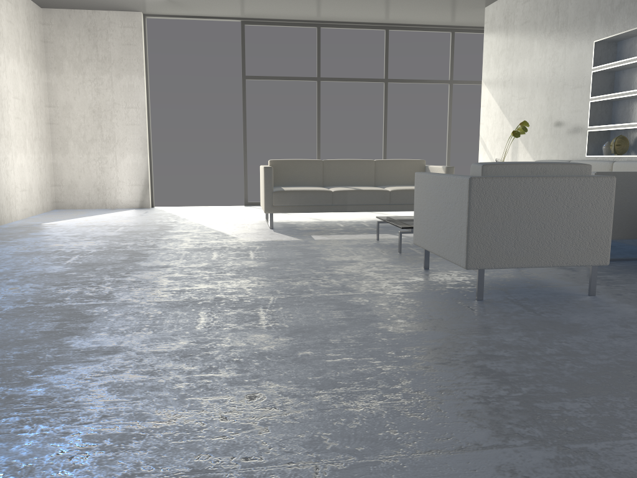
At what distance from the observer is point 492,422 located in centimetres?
144

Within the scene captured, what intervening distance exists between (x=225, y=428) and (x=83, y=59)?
6.80 metres

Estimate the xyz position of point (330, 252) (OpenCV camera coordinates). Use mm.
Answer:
(83, 97, 3994)

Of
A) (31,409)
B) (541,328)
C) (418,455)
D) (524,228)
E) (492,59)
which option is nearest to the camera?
(418,455)

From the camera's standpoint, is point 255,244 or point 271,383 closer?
point 271,383

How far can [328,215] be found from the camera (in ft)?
21.3

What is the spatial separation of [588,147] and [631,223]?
1520mm

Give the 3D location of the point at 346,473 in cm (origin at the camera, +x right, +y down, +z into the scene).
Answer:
(6, 51, 121)

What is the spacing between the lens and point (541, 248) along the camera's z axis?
2648 millimetres

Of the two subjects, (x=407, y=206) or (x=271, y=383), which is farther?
(x=407, y=206)

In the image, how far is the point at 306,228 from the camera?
5303mm

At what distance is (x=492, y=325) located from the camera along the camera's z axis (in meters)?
2.26

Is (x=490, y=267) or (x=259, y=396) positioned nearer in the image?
(x=259, y=396)

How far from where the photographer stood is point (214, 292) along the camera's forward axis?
2806mm

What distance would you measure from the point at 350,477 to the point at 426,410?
39 cm

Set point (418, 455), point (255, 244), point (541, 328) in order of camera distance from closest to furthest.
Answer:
point (418, 455)
point (541, 328)
point (255, 244)

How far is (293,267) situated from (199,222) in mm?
2606

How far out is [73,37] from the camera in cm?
693

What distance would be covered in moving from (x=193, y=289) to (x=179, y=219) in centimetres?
335

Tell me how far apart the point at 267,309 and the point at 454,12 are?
5857 mm

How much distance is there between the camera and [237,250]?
407 centimetres

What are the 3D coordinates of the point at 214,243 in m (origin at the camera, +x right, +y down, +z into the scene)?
(-0.82, 0.04, 4.39)

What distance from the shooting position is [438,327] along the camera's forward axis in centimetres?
225
